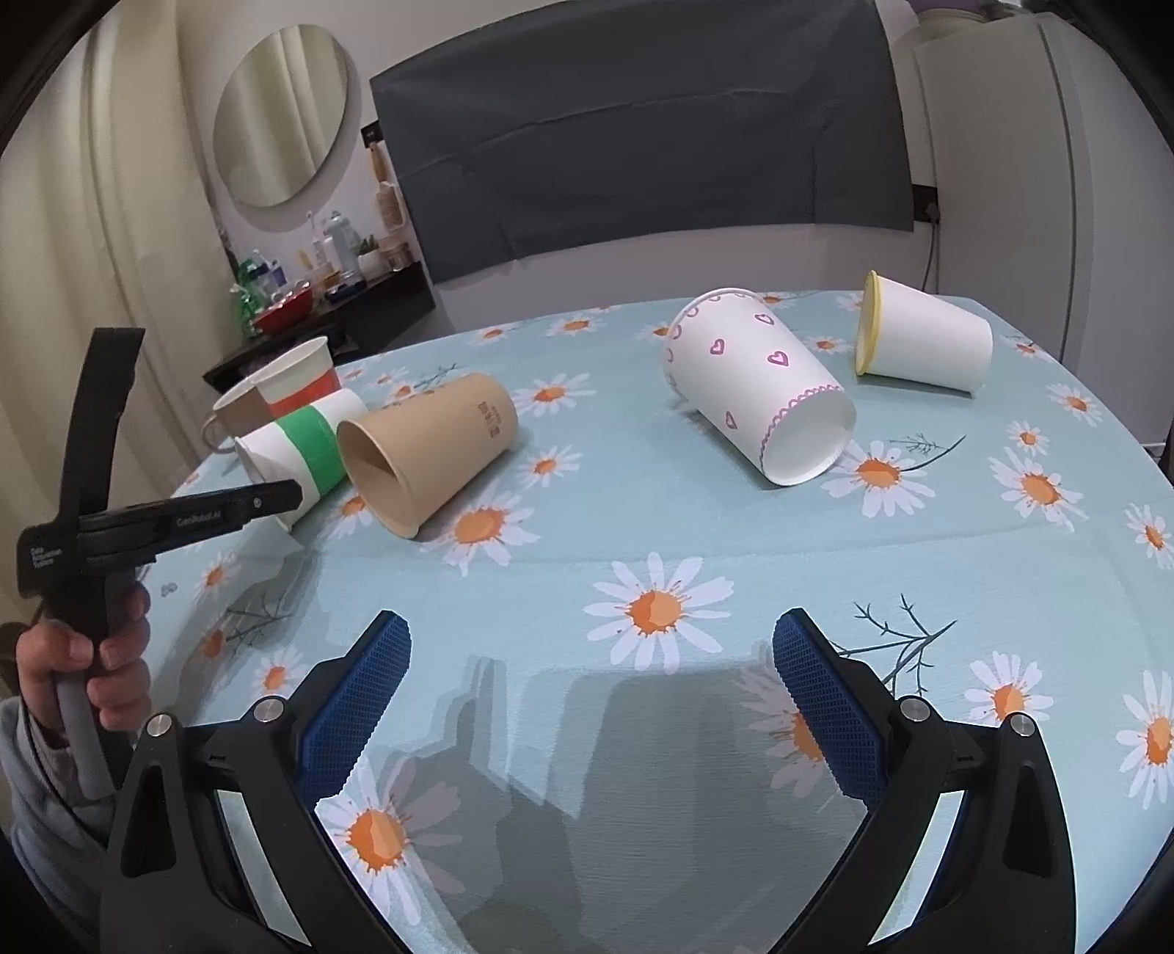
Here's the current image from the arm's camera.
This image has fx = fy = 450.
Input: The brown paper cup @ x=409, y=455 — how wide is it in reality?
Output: 2.2 inches
